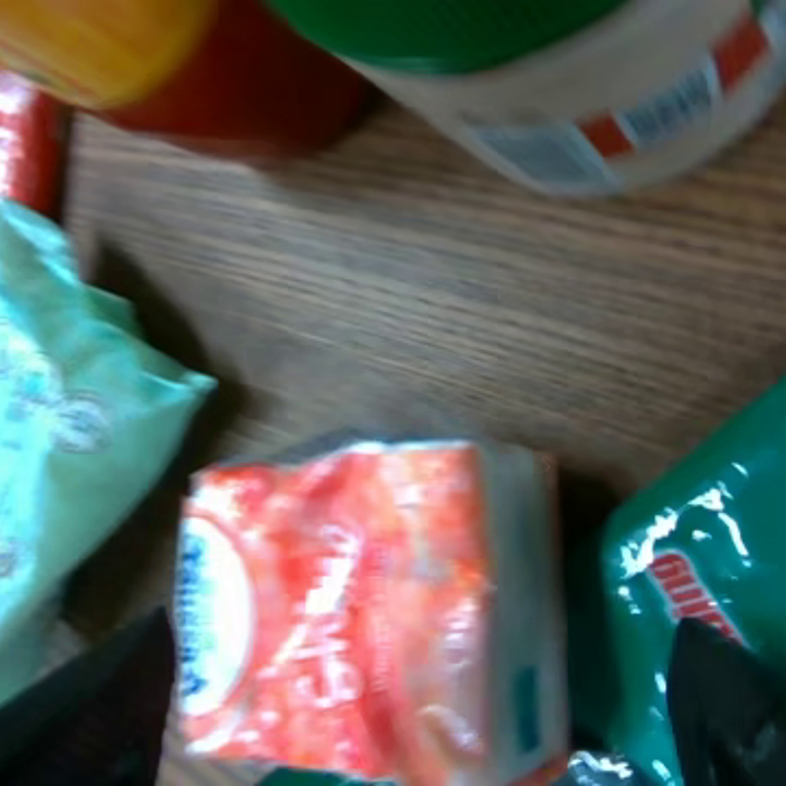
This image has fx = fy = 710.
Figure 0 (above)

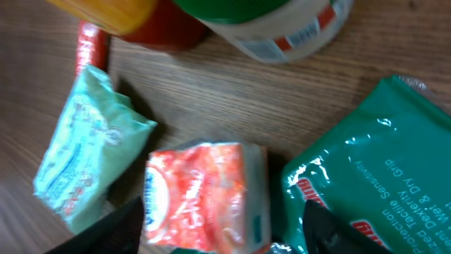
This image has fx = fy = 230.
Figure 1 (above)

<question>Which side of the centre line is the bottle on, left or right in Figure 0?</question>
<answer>left</answer>
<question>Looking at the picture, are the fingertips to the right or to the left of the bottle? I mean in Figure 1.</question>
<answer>right</answer>
